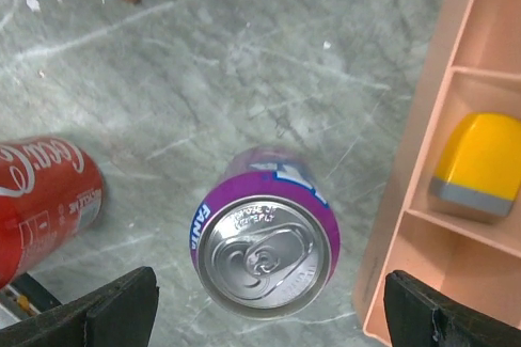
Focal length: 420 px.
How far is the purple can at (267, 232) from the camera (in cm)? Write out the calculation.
True size ≈ 6.0 cm
Edges: (197, 272), (325, 200)
Apparent size = √((325 - 197)² + (272 - 200)²) = 147 px
Distance from the camera = focal length · true size / apparent size = 420 · 6.0 / 147 = 17.1 cm
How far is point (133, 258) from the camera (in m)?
0.288
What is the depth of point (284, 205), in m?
0.163
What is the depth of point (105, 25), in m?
0.244
